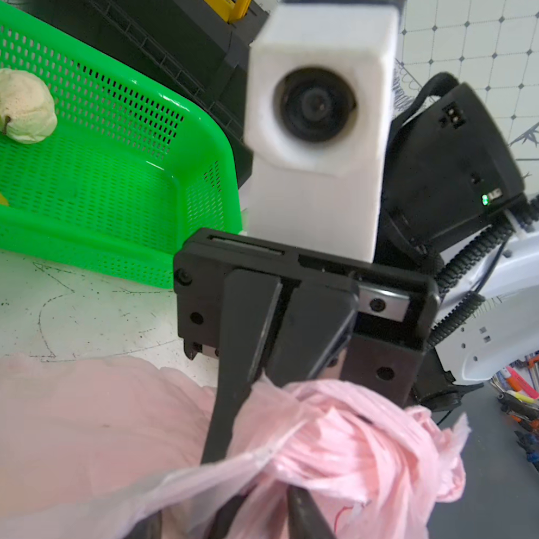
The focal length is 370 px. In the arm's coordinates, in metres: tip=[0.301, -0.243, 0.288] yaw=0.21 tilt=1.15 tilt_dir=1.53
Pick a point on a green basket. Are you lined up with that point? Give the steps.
Green basket: pixel (71, 238)
Spot straight below the gripper: (225, 505)
Gap right in the picture ≈ -0.054 m
Gap up in the picture ≈ 0.210 m
Picture right, in the arm's axes = (cos(yaw), sin(yaw)) = (cos(0.21), sin(0.21)) = (0.978, 0.208)
Picture up, in the arm's axes = (-sin(yaw), cos(yaw)) = (-0.208, 0.978)
Move = gap right × picture right + gap up × picture up = -0.054 × (0.978, 0.208) + 0.210 × (-0.208, 0.978) = (-0.096, 0.194) m
New position = tip + move = (0.301, -0.243) + (-0.096, 0.194) = (0.205, -0.049) m
Distance to move = √((-0.096)² + 0.194²) = 0.216 m
Lined up (within 0.02 m)? 0.216 ≥ 0.02, so no
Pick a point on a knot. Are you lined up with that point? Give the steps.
Knot: pixel (348, 449)
Spot straight below the gripper: (225, 505)
Gap right in the picture ≈ 0.023 m
Gap up in the picture ≈ 0.011 m
Picture right, in the arm's axes = (cos(yaw), sin(yaw)) = (cos(0.21), sin(0.21)) = (0.978, 0.208)
Picture up, in the arm's axes = (-sin(yaw), cos(yaw)) = (-0.208, 0.978)
Move = gap right × picture right + gap up × picture up = 0.023 × (0.978, 0.208) + 0.011 × (-0.208, 0.978) = (0.020, 0.016) m
New position = tip + move = (0.301, -0.243) + (0.020, 0.016) = (0.321, -0.227) m
Distance to move = √(0.020² + 0.016²) = 0.026 m
Lined up (within 0.02 m)? 0.026 ≥ 0.02, so no
